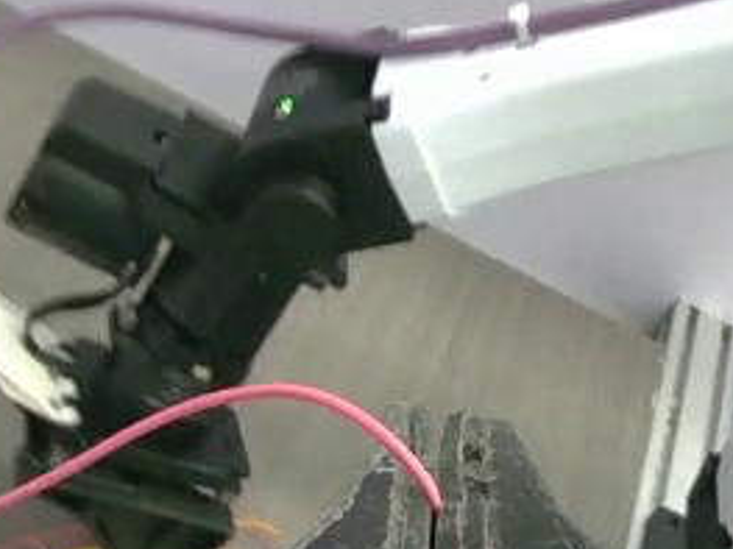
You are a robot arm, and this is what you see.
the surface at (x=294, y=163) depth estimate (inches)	17.6
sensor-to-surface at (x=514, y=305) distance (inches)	33.9
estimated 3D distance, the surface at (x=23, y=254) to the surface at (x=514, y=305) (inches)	13.2
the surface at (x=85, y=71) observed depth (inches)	34.5
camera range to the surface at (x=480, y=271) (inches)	34.3
